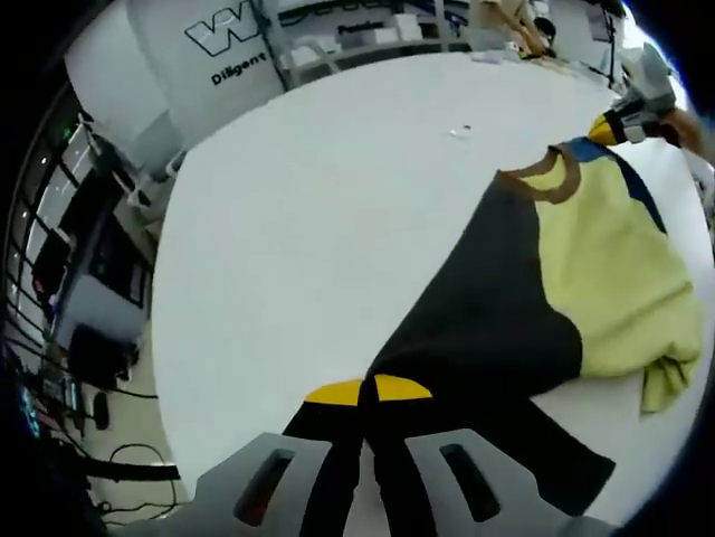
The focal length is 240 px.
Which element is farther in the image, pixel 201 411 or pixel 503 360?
pixel 201 411

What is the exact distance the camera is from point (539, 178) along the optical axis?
0.18 m

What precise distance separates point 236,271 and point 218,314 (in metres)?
0.05

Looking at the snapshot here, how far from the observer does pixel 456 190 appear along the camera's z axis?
202mm

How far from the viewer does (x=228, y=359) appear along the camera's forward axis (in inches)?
6.38

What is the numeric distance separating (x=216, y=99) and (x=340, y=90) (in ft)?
6.27

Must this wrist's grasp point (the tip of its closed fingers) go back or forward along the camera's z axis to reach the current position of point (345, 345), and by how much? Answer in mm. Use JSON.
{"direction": "forward", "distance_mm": 28}

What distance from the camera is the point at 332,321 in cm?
16.2

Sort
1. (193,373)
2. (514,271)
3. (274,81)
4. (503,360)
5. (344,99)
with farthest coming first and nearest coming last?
(274,81), (344,99), (193,373), (514,271), (503,360)

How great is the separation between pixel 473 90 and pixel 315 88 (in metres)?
0.41

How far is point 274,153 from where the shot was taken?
319 mm

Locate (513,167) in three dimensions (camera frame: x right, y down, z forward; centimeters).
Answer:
(16.6, -11.1, 20.6)

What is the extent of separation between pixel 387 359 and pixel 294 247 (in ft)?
0.42

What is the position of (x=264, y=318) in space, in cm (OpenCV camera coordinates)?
(-7.8, 4.0, 17.5)

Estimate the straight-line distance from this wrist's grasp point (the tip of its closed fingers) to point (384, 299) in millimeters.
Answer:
51

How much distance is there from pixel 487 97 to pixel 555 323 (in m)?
0.43

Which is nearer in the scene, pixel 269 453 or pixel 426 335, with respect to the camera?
pixel 269 453

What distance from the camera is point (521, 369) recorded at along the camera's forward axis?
105 millimetres

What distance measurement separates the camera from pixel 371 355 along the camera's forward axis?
145 millimetres

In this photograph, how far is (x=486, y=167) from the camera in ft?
0.69

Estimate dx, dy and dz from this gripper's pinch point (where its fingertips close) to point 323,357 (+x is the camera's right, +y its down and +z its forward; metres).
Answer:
(-0.024, 0.010, 0.026)

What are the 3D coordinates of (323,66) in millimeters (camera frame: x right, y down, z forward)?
(-339, -1741, 1484)

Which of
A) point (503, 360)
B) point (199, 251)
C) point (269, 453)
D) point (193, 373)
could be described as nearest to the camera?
point (269, 453)

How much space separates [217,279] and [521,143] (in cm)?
39.5

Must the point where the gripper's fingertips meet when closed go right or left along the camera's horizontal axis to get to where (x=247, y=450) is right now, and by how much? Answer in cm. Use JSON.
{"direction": "left", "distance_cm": 3.1}

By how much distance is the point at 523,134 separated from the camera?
0.24 m

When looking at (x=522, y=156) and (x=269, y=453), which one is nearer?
(x=269, y=453)
